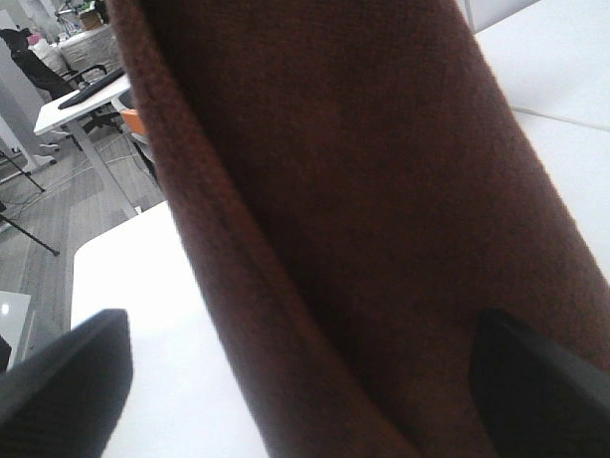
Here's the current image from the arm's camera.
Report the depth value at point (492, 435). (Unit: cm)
11.2
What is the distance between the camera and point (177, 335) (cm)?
40.7
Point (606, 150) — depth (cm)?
41.2
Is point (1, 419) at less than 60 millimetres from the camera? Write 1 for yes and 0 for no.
0
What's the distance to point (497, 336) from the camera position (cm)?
10.8
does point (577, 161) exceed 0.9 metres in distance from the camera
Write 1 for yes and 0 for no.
0
